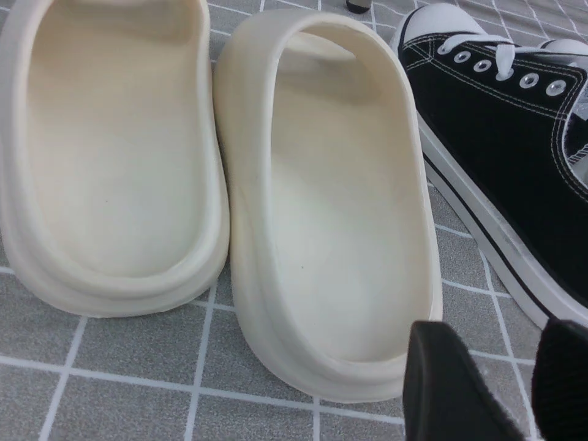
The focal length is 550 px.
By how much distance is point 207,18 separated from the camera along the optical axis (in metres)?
0.286

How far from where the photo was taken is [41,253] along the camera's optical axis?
198 mm

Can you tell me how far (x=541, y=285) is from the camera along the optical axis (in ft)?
0.894

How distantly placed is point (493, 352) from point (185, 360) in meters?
0.144

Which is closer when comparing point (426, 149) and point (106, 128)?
point (106, 128)

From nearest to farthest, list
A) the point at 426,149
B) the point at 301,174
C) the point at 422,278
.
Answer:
1. the point at 422,278
2. the point at 301,174
3. the point at 426,149

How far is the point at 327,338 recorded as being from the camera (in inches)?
8.61

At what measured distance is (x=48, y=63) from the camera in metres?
0.276

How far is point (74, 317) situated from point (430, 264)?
149 millimetres

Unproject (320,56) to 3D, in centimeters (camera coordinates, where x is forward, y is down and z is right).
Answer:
(31.7, -9.3, 1.5)

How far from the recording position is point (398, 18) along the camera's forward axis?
49.8cm

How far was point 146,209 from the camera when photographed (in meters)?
0.237

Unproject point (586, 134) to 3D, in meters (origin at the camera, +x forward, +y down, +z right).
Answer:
(0.285, -0.044, 0.148)

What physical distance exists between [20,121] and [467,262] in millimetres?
226

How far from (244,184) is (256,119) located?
0.031 m

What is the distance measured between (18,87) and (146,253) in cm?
8.5

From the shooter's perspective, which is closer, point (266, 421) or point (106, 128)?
point (266, 421)

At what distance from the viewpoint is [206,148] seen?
0.819ft

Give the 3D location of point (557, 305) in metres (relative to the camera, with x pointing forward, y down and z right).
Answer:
(0.267, 0.041, 0.126)

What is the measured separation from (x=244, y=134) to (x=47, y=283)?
109 mm

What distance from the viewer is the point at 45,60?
0.900 feet

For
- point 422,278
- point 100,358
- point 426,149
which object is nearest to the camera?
point 100,358

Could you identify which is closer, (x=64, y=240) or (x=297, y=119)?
(x=64, y=240)
